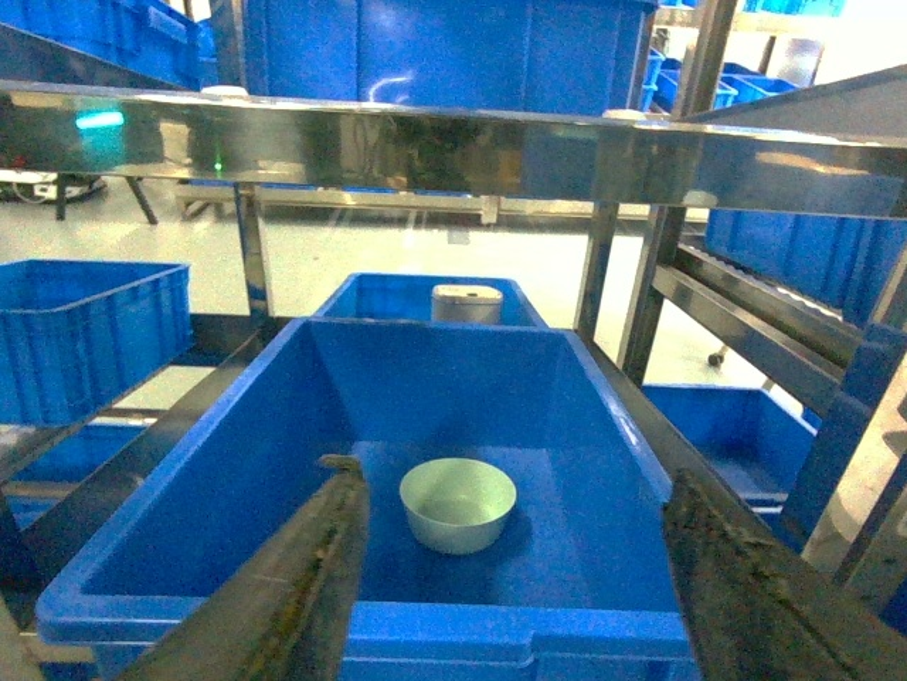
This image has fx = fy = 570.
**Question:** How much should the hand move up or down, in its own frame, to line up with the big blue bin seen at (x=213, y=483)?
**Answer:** Down: 8.8 inches

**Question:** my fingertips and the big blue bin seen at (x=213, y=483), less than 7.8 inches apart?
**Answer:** Nope

